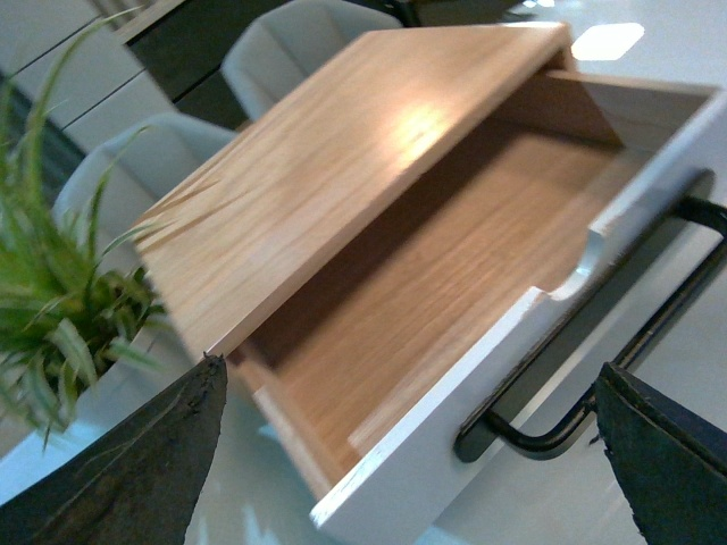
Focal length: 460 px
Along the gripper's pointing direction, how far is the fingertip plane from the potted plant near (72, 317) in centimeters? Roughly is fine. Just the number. 28
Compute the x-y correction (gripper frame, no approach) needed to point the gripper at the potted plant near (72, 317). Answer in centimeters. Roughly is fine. left: 29 / down: 18
